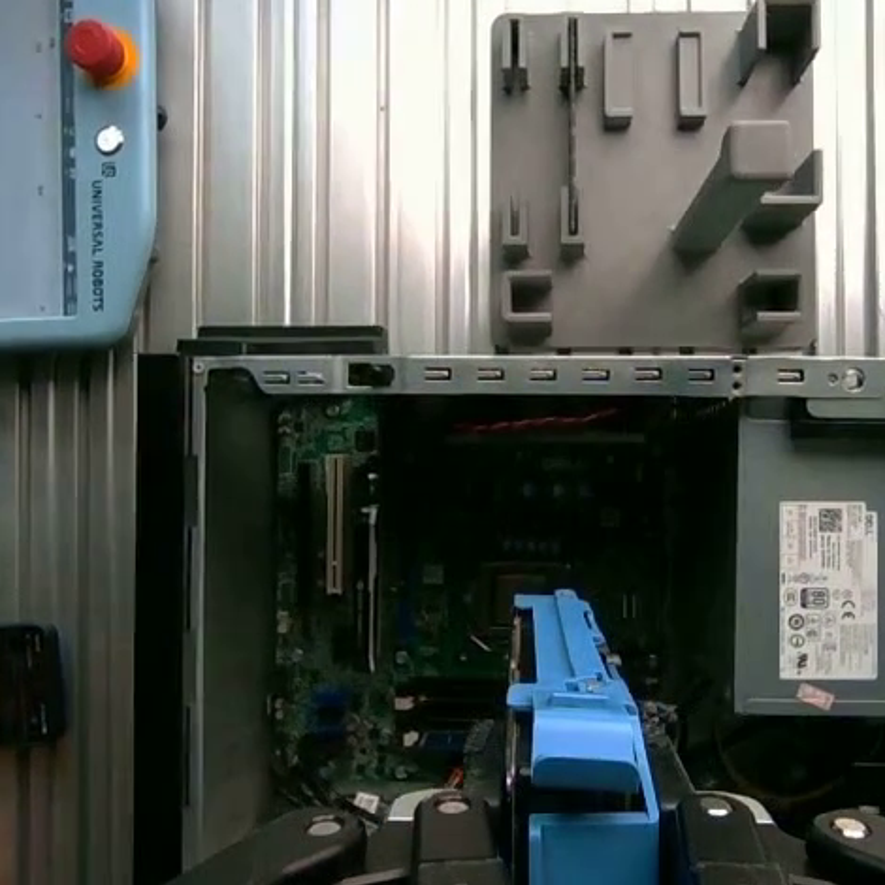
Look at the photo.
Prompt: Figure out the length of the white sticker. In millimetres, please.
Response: 77 millimeters

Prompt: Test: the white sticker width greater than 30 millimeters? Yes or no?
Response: yes

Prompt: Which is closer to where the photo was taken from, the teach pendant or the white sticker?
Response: the white sticker

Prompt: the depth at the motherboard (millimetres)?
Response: 466 millimeters

